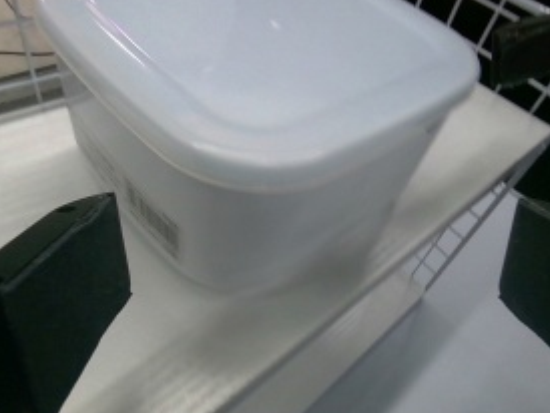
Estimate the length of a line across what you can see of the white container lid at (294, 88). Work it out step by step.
Physical size: about 11.7 cm
Opposite edges: (89, 88), (470, 88)
Size in pixels = 470 - 89 = 381 px
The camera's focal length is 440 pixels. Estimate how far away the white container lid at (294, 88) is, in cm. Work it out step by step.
Distance = focal length * physical size / size in pixels = 440 * 11.7 / 381 = 13.5 cm
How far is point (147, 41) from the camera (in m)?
0.124
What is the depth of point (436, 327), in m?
0.396
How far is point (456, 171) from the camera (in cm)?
21.4
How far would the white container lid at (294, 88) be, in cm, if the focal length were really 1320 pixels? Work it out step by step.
Distance = focal length * physical size / size in pixels = 1320 * 11.7 / 381 = 40.5 cm
